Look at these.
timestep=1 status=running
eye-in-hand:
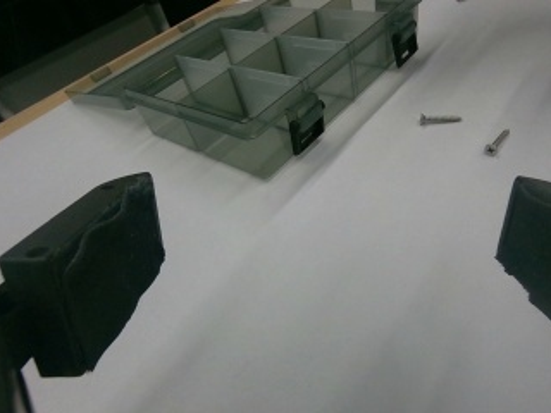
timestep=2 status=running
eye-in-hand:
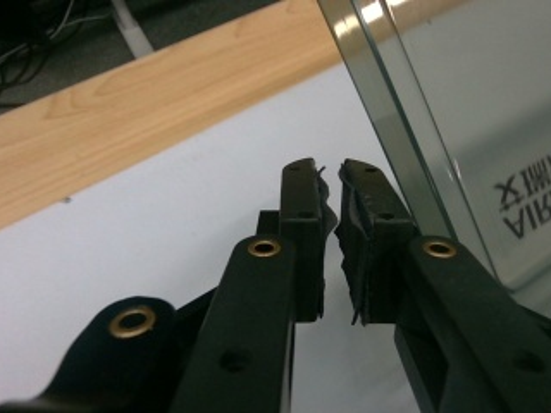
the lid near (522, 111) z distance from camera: 6.1 inches
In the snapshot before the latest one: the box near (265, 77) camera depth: 9.1 inches
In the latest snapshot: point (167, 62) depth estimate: 9.2 inches
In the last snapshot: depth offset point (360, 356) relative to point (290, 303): 2.1 inches
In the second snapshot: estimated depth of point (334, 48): 9.0 inches
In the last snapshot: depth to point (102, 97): 8.8 inches
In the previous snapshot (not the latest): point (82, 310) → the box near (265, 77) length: 7.5 inches
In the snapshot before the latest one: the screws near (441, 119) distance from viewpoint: 8.9 inches
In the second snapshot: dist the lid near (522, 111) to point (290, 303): 6.0 inches
